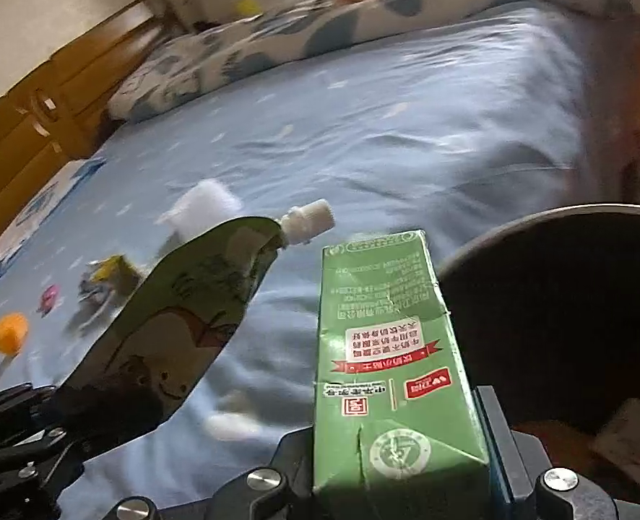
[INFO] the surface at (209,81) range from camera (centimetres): 137.9
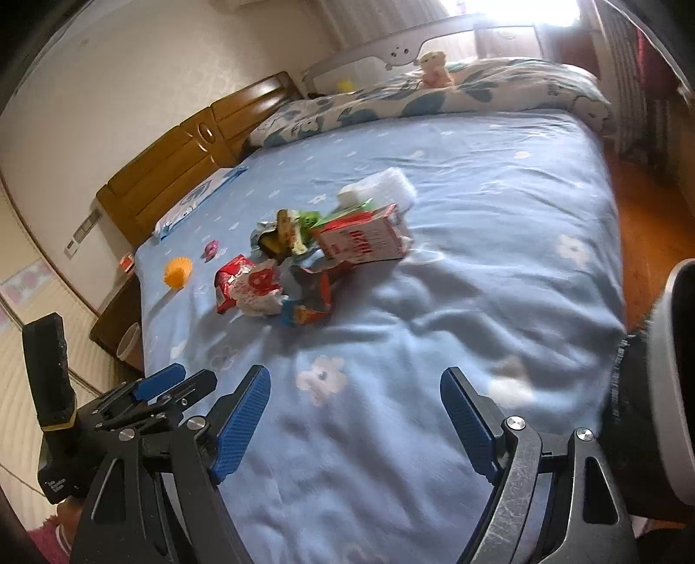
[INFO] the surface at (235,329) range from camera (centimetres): 30.8
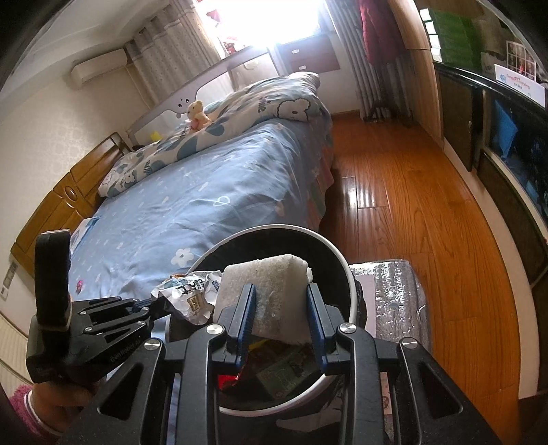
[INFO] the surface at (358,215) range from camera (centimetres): 100.1
